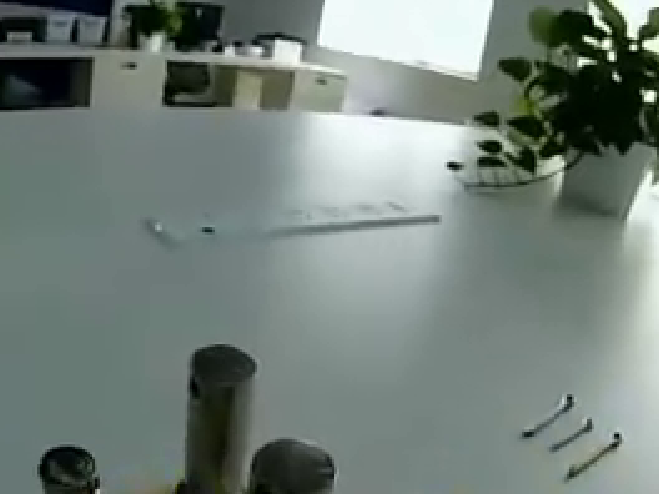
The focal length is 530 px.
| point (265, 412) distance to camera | 22.4 cm. |
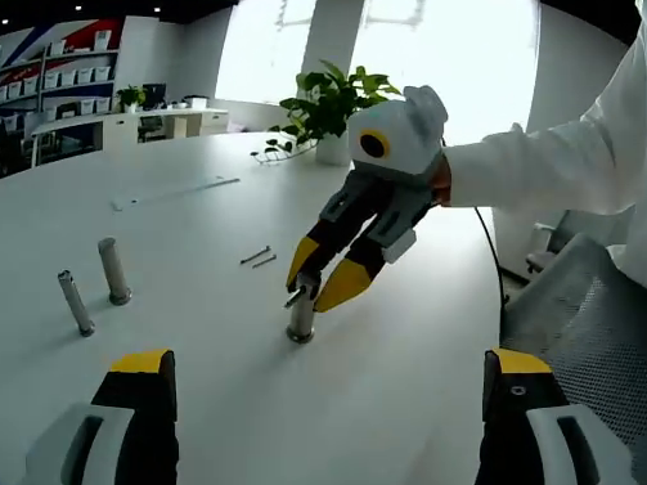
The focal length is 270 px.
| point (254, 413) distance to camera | 16.3 cm. |
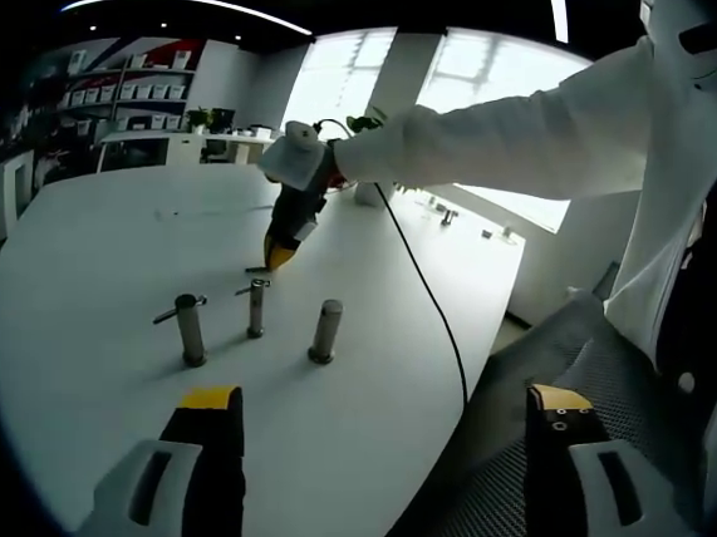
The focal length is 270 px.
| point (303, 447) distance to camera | 16.6 cm. |
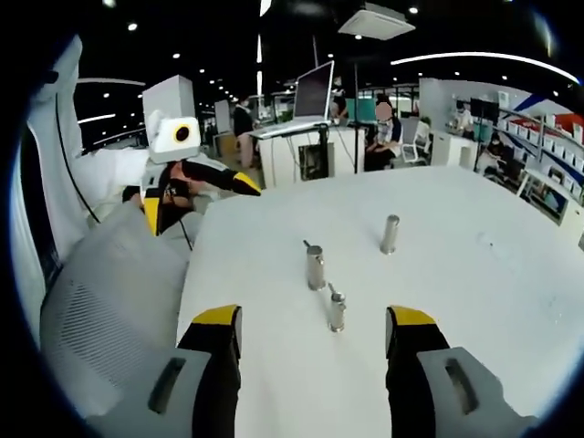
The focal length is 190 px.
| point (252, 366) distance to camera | 16.5 cm. |
